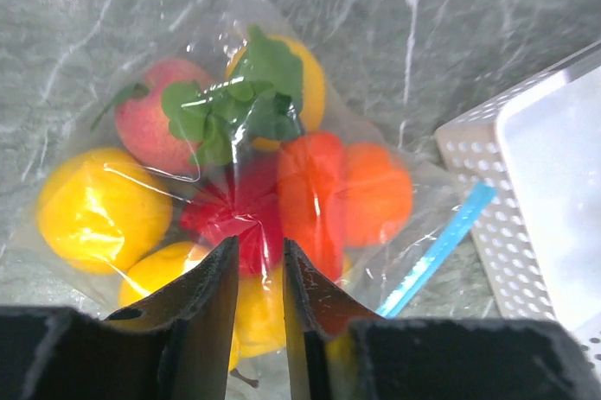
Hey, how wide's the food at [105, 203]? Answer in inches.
about 2.8 in
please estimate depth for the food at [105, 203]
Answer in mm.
about 209 mm
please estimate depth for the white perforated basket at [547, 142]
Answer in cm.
about 35.0 cm
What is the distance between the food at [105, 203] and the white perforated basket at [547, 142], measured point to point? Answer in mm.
about 385 mm
